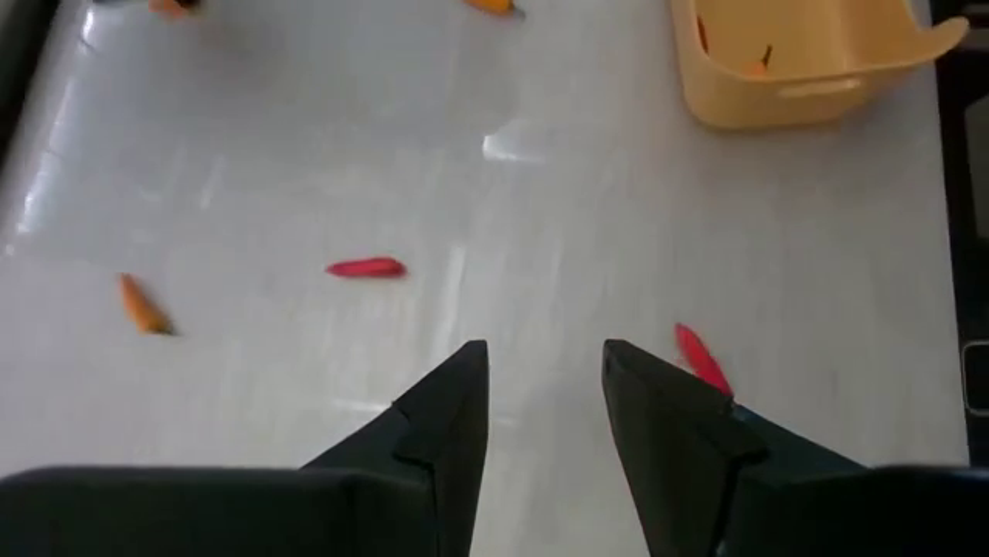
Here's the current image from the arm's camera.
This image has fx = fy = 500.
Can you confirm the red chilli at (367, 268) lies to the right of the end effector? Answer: no
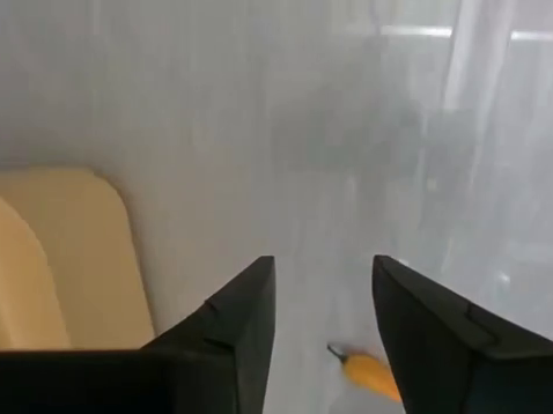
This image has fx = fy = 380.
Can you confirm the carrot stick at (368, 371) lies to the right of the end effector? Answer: yes
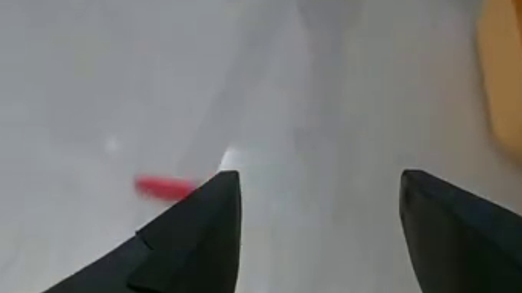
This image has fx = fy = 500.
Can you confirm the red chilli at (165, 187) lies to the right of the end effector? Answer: no
